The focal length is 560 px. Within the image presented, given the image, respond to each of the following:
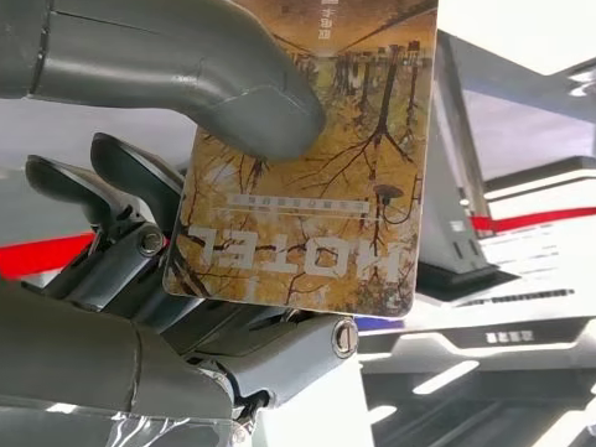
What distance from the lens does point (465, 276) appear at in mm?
1398

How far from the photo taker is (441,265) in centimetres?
141.6

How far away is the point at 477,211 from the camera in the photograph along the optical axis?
2015mm

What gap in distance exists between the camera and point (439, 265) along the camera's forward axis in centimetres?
141.9
